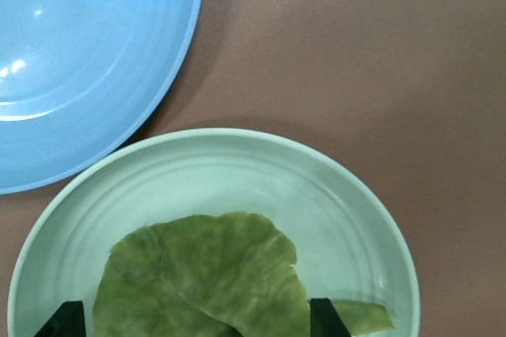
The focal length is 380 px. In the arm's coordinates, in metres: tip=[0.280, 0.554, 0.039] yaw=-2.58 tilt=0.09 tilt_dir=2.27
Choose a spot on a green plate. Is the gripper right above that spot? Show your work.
Green plate: pixel (202, 164)
Spot straight below the gripper: (200, 282)
Offset right in the image ≈ 0.001 m
Offset up in the image ≈ 0.056 m
Image right, in the arm's axes = (cos(yaw), sin(yaw)) = (cos(-2.58), sin(-2.58)) = (-0.846, -0.533)
Image up, in the arm's axes = (-sin(yaw), cos(yaw)) = (0.533, -0.846)
Move = offset right × image right + offset up × image up = 0.001 × (-0.846, -0.533) + 0.056 × (0.533, -0.846) = (0.029, -0.048) m
New position = tip + move = (0.280, 0.554) + (0.029, -0.048) = (0.309, 0.506) m
Distance to move = √(0.029² + (-0.048)²) = 0.056 m
Lined up (within 0.02 m)? 0.056 ≥ 0.02, so no
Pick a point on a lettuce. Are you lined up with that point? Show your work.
Lettuce: pixel (202, 307)
Spot straight below the gripper: (200, 282)
Offset right in the image ≈ 0.000 m
Offset up in the image ≈ -0.013 m
Image right, in the arm's axes = (cos(yaw), sin(yaw)) = (cos(-2.58), sin(-2.58)) = (-0.846, -0.533)
Image up, in the arm's axes = (-sin(yaw), cos(yaw)) = (0.533, -0.846)
Move = offset right × image right + offset up × image up = 0.000 × (-0.846, -0.533) + (-0.013) × (0.533, -0.846) = (-0.007, 0.011) m
New position = tip + move = (0.280, 0.554) + (-0.007, 0.011) = (0.273, 0.565) m
Distance to move = √((-0.007)² + 0.011²) = 0.013 m
Lined up (within 0.02 m)? 0.013 < 0.02, so yes
